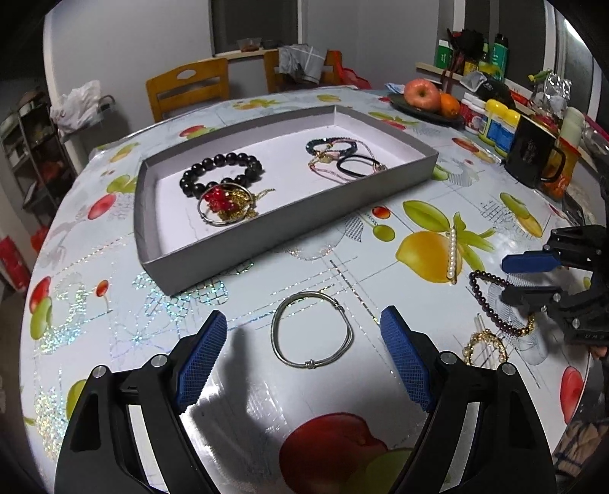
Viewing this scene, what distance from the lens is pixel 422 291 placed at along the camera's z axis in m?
0.147

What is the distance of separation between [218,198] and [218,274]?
2.61 inches

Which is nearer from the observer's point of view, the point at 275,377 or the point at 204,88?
the point at 275,377

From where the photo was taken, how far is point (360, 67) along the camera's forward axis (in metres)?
1.123

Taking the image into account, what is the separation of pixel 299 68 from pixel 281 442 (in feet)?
4.227

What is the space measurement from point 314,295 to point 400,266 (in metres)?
0.068

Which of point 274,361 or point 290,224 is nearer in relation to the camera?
point 274,361

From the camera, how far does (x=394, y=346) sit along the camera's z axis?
9.6 cm

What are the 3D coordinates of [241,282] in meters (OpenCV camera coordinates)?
(-0.043, 0.021, 0.154)

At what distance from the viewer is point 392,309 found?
0.109 m

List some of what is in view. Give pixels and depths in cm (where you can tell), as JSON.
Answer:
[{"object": "black mug", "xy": [533, 152]}, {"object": "black bead bracelet", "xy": [221, 173]}, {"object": "apple", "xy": [421, 94], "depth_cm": 38.1}]

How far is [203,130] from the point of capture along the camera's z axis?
36.4 cm

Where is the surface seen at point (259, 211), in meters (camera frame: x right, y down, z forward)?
(-0.040, -0.034, 0.199)

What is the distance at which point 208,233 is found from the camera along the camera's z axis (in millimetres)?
180

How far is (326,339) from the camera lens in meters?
0.128

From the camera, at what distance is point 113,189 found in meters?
0.252

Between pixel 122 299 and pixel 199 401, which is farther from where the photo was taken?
pixel 122 299

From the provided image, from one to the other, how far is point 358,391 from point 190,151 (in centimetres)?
30.2
